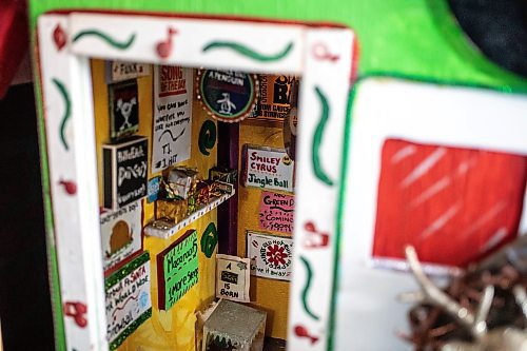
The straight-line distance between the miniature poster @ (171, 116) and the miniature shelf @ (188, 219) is 1.8 inches.
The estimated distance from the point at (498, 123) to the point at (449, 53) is 1.0 inches.
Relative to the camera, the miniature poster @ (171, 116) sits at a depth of 15.1 inches.
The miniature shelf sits 15.3 inches from the camera.
